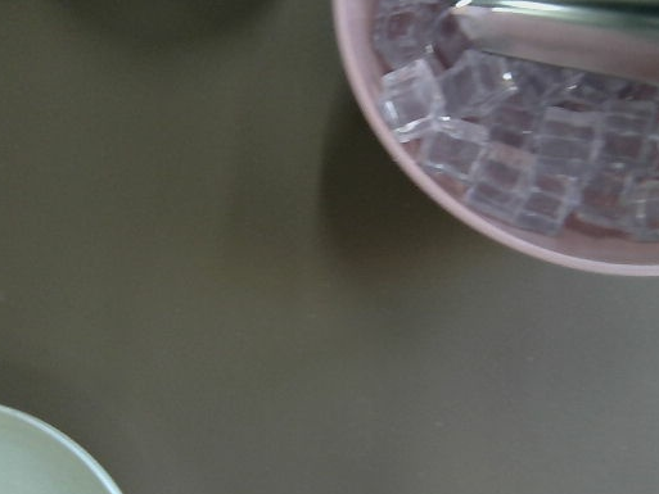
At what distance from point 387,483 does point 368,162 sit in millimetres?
164

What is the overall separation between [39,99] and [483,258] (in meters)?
0.252

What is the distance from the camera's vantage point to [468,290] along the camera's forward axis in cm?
30.5

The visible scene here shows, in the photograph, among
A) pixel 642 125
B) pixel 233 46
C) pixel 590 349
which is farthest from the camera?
pixel 233 46

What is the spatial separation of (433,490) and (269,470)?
0.273 feet

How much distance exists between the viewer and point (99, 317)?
1.043 feet

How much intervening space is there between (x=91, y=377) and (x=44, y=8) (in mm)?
202

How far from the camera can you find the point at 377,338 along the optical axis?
306mm

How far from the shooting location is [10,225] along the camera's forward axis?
324mm

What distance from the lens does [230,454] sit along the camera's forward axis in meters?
0.308

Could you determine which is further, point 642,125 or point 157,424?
point 157,424

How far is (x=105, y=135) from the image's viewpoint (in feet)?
1.057

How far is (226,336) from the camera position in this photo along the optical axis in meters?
0.312

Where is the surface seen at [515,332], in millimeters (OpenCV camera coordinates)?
(95, 44, 302)

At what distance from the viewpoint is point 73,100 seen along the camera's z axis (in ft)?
1.064

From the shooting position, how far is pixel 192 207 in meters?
0.317

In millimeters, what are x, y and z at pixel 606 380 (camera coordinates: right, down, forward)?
(141, 68, 297)

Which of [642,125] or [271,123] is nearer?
[642,125]

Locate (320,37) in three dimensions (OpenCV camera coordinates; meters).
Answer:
(-0.005, -0.113, 0.316)

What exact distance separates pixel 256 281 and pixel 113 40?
0.502 feet

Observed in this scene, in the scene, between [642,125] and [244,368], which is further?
[244,368]

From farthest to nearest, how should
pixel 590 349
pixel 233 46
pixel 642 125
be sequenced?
pixel 233 46 > pixel 590 349 > pixel 642 125

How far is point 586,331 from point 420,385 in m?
0.089
